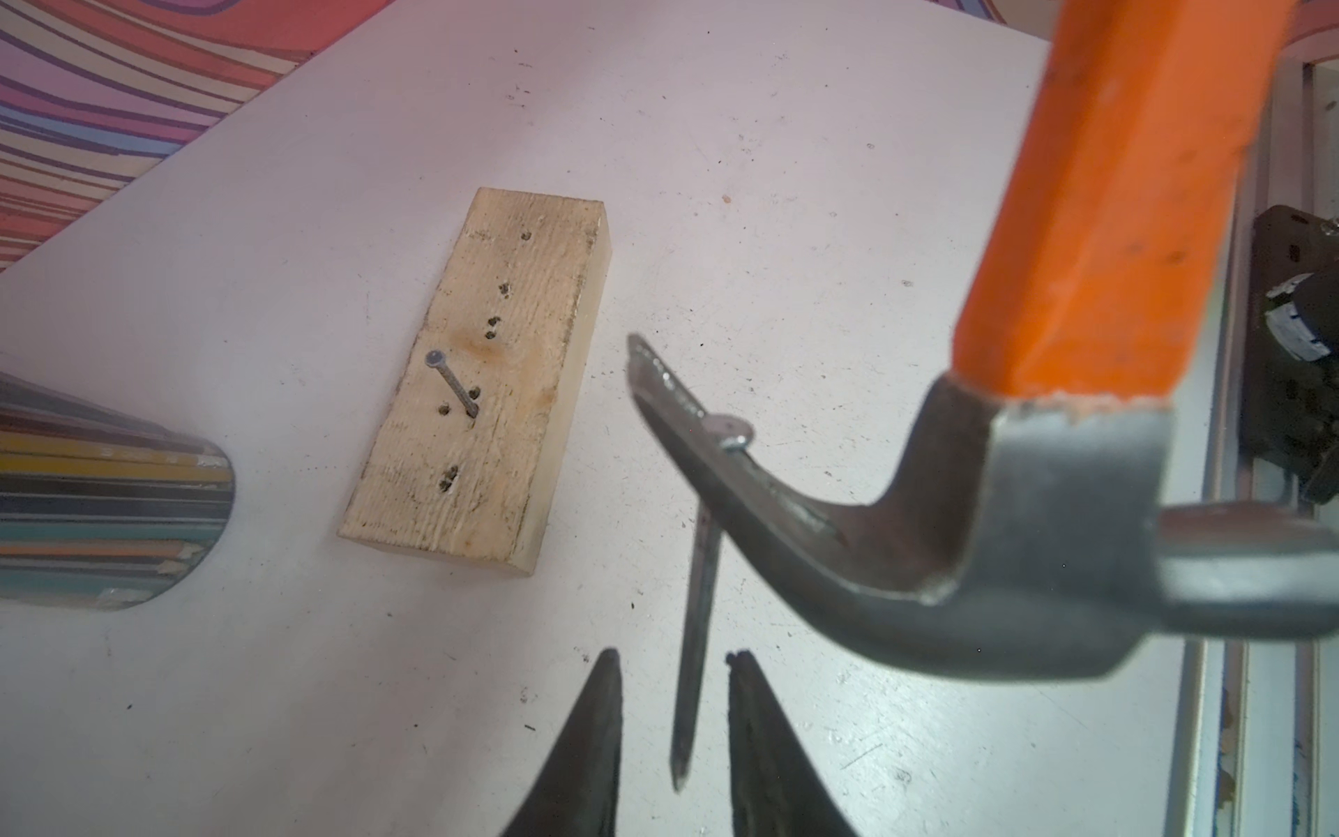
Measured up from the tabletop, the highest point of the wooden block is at 3.9 cm.
